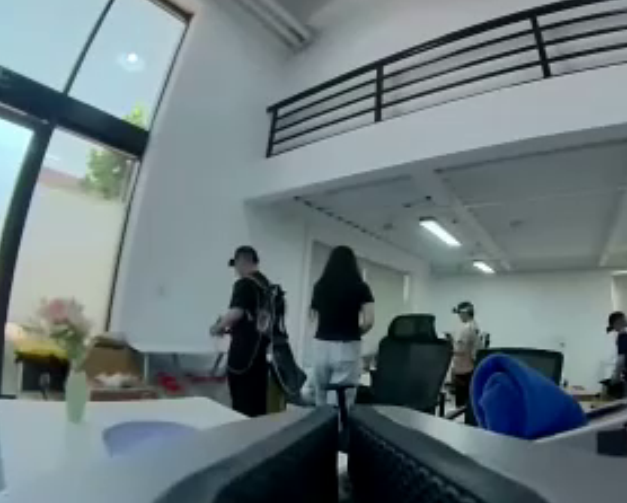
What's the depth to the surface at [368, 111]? 123.4 in.
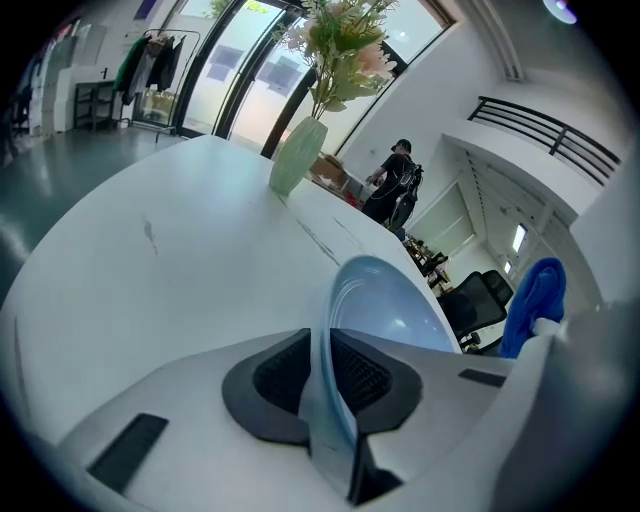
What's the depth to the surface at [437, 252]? 161.2 in.
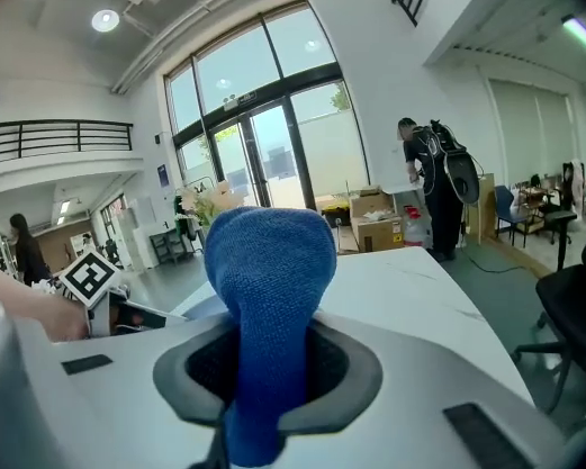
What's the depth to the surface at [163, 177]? 111.6 in.
